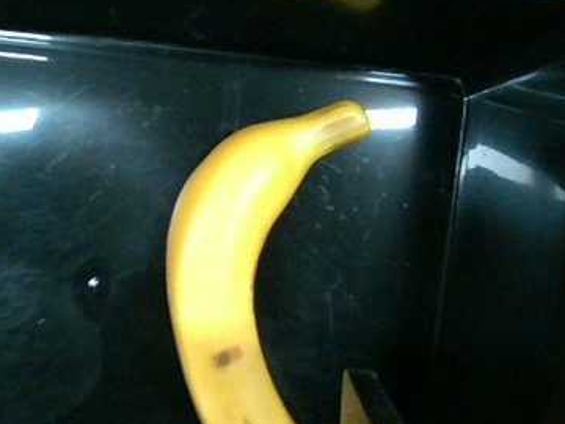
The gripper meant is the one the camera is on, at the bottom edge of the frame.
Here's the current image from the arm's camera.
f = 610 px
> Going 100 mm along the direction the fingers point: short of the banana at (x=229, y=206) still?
No
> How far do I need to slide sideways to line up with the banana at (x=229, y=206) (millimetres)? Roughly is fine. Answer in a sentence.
The side-to-side move that centers the gripper on the banana at (x=229, y=206) is 21 mm to the right.
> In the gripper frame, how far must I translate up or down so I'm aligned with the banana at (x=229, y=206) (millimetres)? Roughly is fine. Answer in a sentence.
In the wrist view, the vertical jog that puts the tool tip in line with the banana at (x=229, y=206) is 45 mm up.
